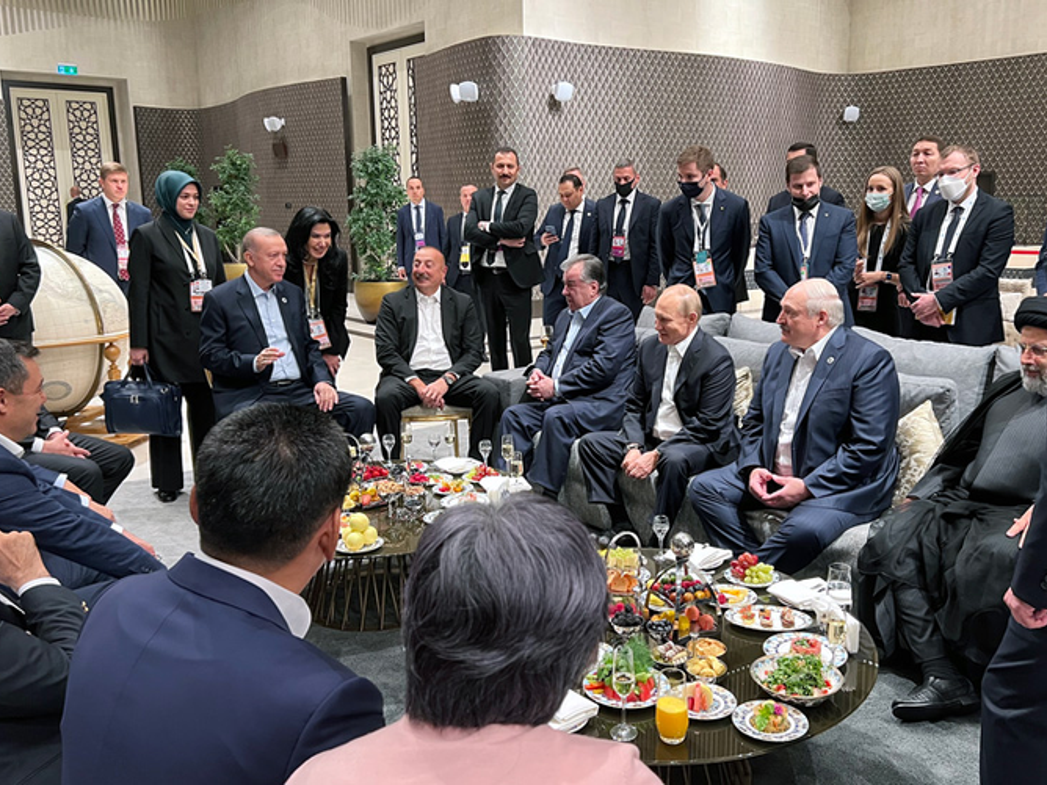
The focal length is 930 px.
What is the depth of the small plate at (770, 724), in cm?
222.5
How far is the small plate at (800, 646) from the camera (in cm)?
252.4
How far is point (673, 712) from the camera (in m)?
2.152
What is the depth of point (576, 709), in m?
2.199
